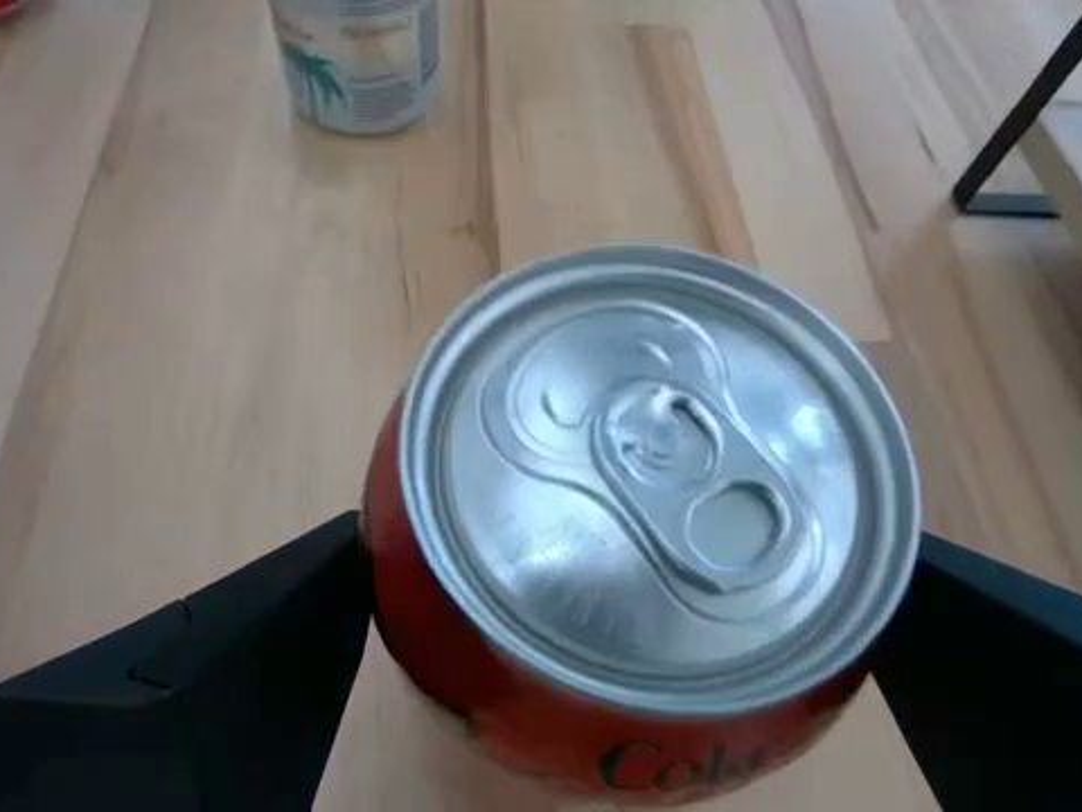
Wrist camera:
the red can at (639, 499) width estimate (centimeters) = 5.2
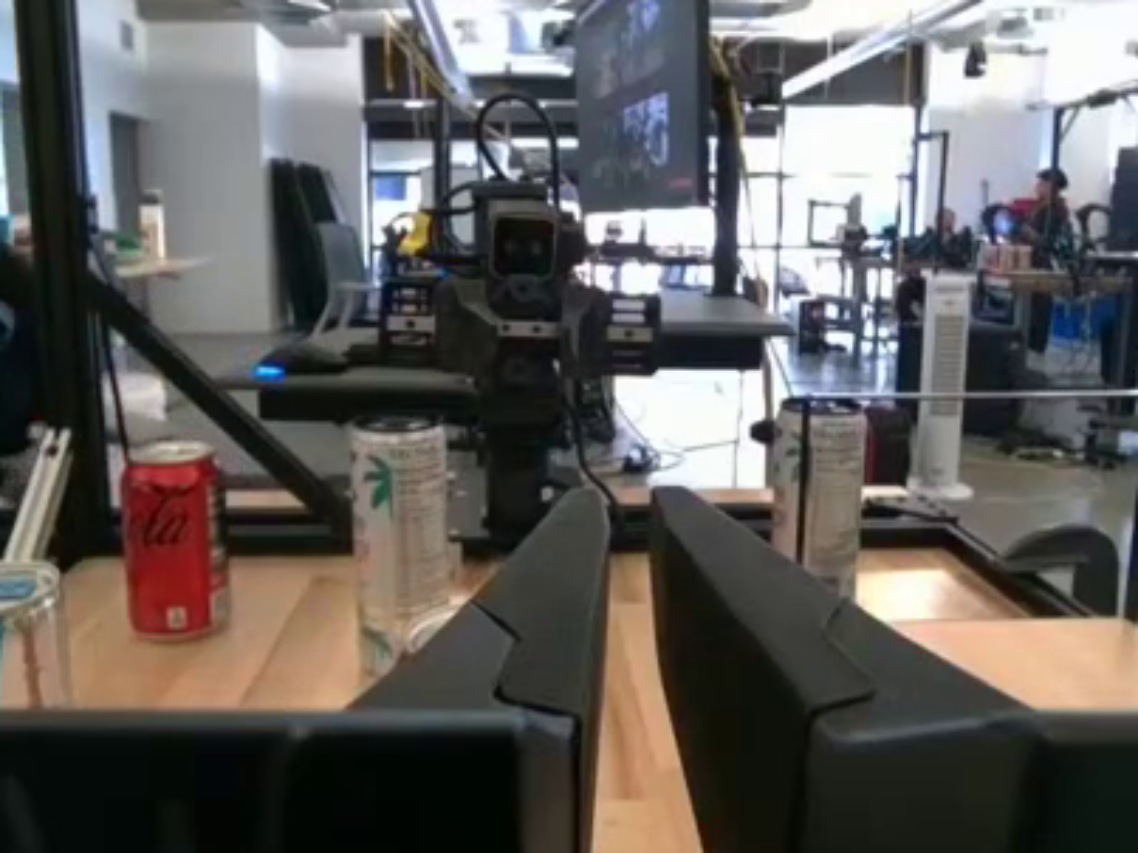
the canned beverage at (176, 560) width estimate (centimeters) = 5.9
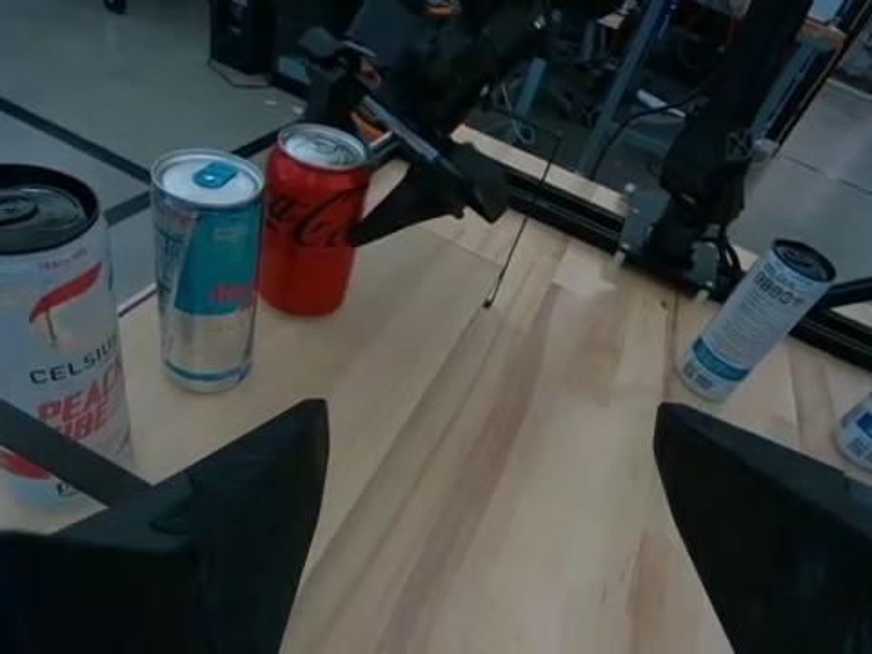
the white can at (783, 287) width estimate (centimeters) = 5.6
